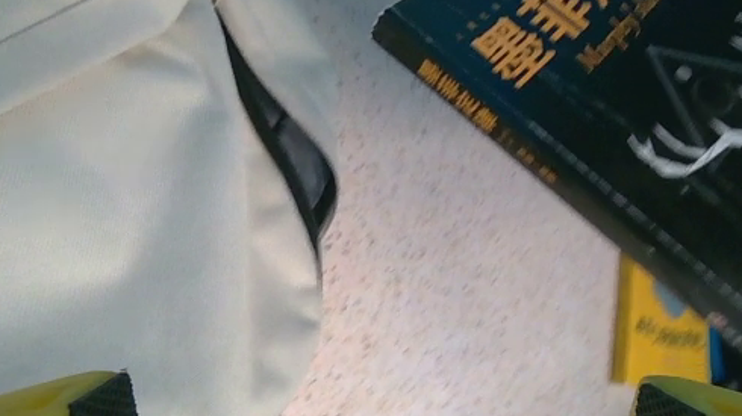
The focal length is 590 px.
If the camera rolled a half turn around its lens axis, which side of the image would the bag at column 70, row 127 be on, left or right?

Right.

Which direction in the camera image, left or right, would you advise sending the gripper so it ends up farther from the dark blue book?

Left.

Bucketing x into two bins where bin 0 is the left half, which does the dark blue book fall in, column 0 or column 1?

Column 1.

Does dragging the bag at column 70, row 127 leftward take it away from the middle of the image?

Yes.

